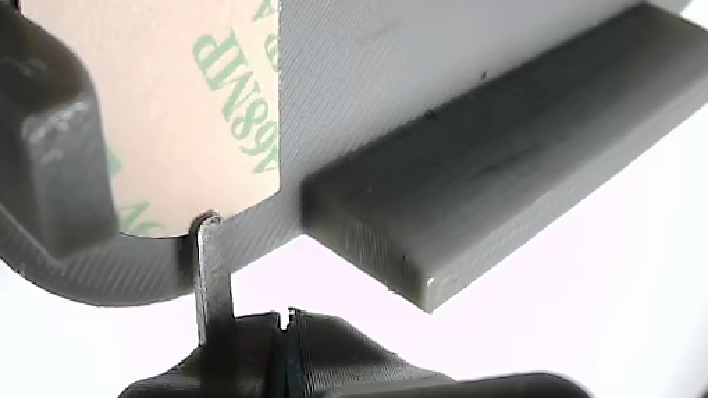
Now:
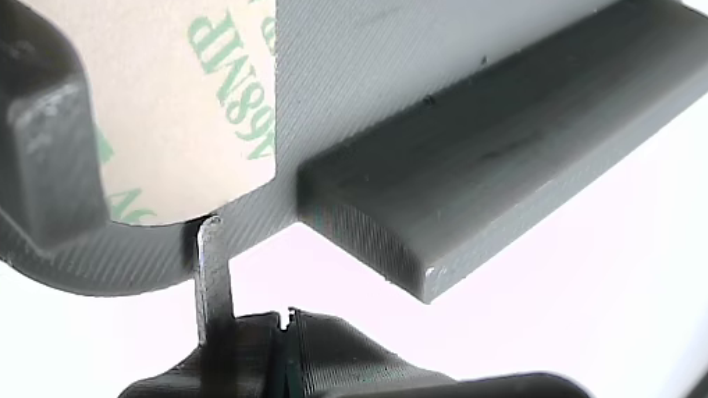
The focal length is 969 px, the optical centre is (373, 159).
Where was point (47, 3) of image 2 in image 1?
[57, 22]
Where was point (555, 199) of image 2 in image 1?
[554, 210]
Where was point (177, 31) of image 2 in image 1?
[183, 48]
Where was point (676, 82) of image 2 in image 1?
[674, 94]
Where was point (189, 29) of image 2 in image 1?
[195, 47]
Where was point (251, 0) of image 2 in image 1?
[254, 18]
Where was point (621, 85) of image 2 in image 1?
[619, 98]
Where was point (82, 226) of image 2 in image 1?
[94, 236]
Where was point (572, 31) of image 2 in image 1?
[571, 45]
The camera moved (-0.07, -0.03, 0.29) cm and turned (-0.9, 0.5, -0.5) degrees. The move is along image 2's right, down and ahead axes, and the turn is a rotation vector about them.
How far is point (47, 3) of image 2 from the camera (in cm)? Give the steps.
In image 1: (57, 22)
Lens distortion: too large to triangulate
Depth: about 7.8 cm
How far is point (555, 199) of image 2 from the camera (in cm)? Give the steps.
In image 1: (554, 210)
Lens distortion: small
Without the rotation = (554, 210) rotated by (0.9, -0.5, 0.5) degrees = (545, 196)
Disparity in x = 545 - 555 = -10 px
Pixels from centre = 545 - 373 = 172 px
Depth = (focal length * move right - pixels from centre * move ahead) / disparity = (969 * (-0.07) - 172 * 0.29) / (-10) = (-67.83 - 49.88) / (-10) = -117.71 / (-10) = 11.8 cm
